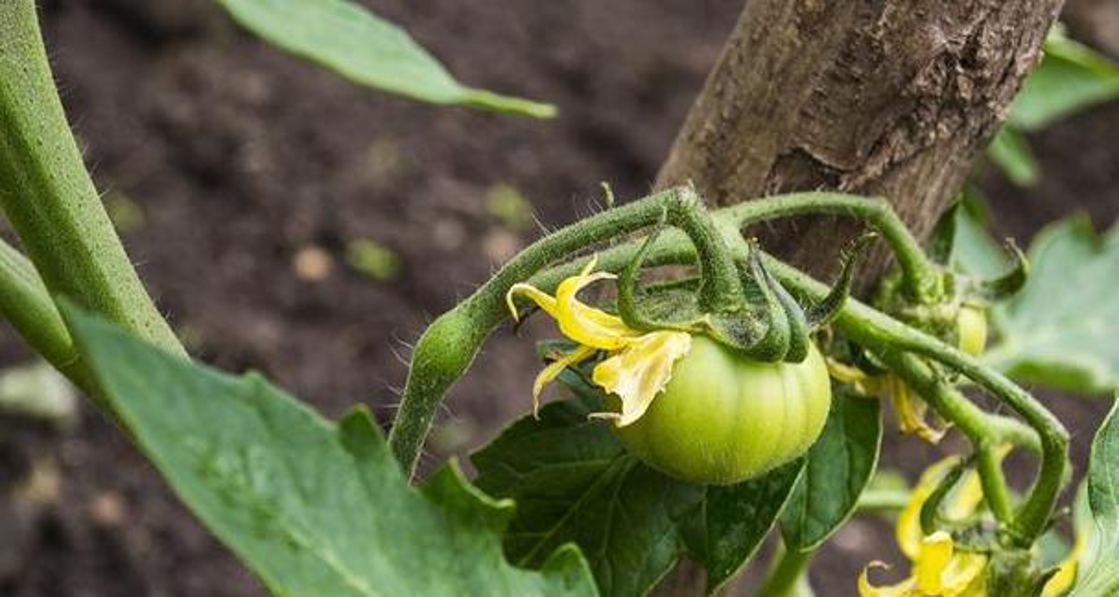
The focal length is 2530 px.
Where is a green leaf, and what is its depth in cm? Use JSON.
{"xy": [834, 472], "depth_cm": 39.2}
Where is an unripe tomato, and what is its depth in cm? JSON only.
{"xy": [730, 415], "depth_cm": 34.9}
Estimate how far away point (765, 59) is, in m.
0.40
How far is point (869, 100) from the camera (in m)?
0.39
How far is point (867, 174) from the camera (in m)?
0.40
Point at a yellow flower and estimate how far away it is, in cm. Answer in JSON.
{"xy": [607, 336], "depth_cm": 35.5}
